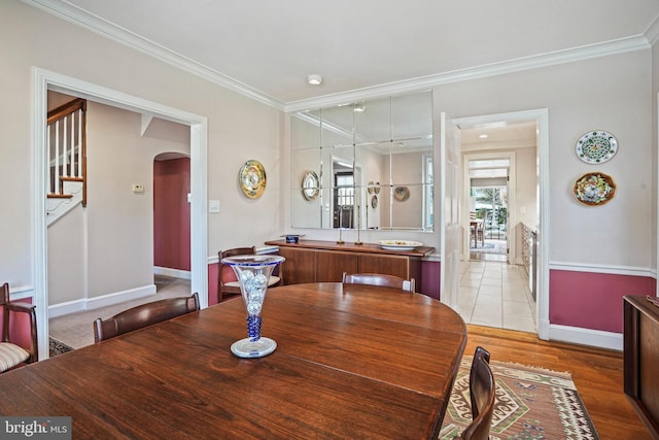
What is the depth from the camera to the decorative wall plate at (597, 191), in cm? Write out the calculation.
Edge pixels: (572, 189), (616, 189)
True span across the line of sight ≈ 37.5 cm
Span in the image = 616 - 572 = 44 px
Focal length ≈ 320 px
Depth = focal length · true span / span in the image = 320 · 37.5 / 44 = 272.7 cm
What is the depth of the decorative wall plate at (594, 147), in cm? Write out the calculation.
Edge pixels: (574, 147), (618, 147)
True span across the line of sight ≈ 37.8 cm
Span in the image = 618 - 574 = 44 px
Depth = focal length · true span / span in the image = 320 · 37.8 / 44 = 274.9 cm
